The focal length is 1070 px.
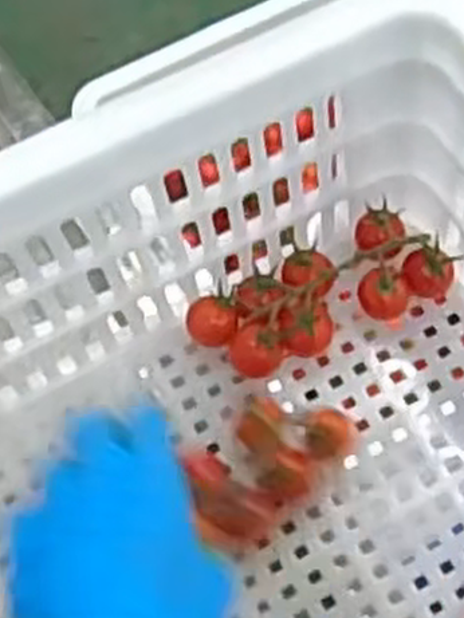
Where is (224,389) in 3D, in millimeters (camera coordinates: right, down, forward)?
(-3, 39, 518)

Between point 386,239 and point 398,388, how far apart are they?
0.072 m

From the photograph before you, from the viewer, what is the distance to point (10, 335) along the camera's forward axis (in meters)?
0.477

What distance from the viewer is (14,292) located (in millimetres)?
446

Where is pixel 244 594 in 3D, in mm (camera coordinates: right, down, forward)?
(6, 126, 477)

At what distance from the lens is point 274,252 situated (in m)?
0.514

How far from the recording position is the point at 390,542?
0.477 meters

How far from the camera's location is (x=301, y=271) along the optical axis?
1.675 ft

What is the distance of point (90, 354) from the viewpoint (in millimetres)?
520

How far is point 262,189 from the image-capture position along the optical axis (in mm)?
467

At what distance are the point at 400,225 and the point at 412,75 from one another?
9.3 centimetres

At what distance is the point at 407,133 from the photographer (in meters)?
0.477

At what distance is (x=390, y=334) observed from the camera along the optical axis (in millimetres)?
521

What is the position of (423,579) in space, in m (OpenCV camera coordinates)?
(0.085, 0.120, 0.468)
